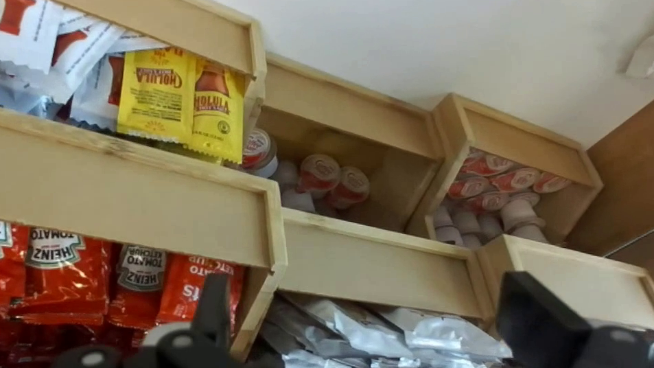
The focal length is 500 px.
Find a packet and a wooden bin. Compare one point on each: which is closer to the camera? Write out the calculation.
Packet: at (155, 116), depth ≈ 26.9 cm
Wooden bin: at (478, 126), depth ≈ 37.9 cm
Comparison: 26.9 < 37.9
Answer: packet
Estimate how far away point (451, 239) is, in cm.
41.6
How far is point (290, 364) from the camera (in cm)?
25.6
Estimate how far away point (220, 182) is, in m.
0.240
